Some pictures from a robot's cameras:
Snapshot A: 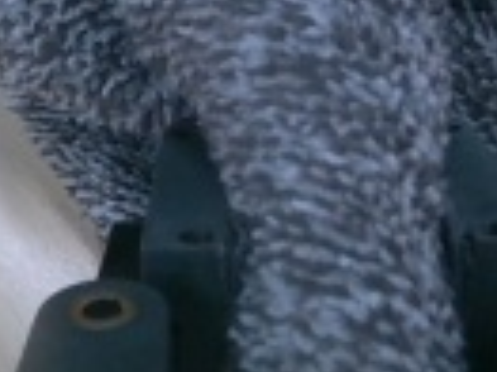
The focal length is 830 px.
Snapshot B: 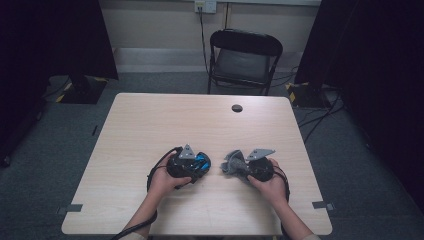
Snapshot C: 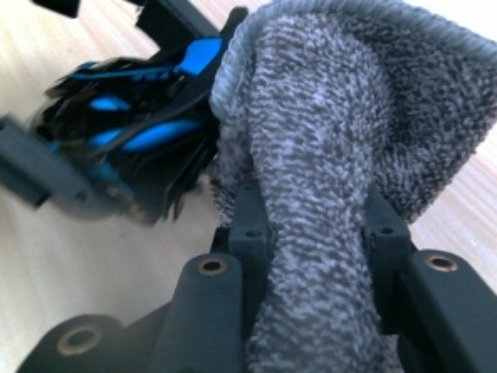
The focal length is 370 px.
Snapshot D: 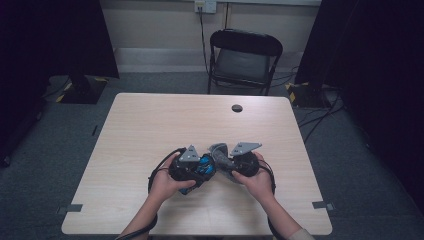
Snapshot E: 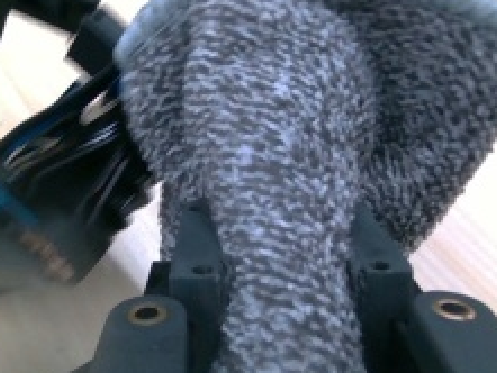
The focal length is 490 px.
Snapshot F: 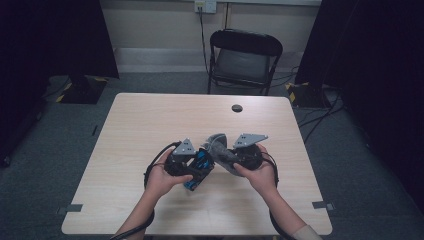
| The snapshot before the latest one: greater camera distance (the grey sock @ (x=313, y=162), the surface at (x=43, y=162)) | the surface at (x=43, y=162) |
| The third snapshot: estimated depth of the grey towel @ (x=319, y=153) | 8.0 centimetres |
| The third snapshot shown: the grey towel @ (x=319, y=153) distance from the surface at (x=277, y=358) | 4.2 centimetres |
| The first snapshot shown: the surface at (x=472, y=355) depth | 7.9 centimetres |
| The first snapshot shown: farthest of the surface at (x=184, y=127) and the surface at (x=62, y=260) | the surface at (x=62, y=260) |
